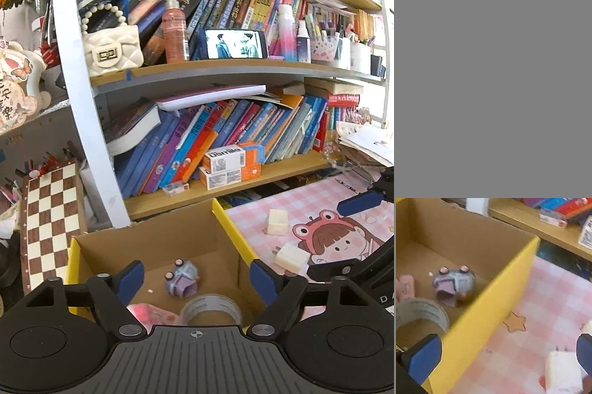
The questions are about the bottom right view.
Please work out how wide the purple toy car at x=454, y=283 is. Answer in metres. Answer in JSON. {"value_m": 0.060}
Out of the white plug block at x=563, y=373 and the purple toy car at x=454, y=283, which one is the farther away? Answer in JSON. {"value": "purple toy car"}
